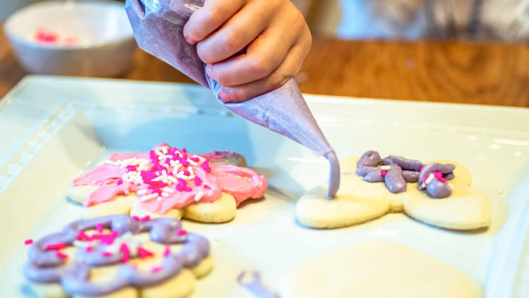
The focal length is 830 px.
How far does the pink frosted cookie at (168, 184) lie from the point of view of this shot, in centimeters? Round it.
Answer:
It's about 36 cm away.
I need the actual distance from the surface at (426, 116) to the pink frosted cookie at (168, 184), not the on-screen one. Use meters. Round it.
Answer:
I'd say 0.14 m.
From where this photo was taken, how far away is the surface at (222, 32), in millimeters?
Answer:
Somewhere near 345 mm.
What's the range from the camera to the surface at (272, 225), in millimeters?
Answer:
Somewhere near 357 mm.
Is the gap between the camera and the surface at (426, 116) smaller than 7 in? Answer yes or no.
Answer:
No.
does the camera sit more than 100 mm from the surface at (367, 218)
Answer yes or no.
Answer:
Yes.
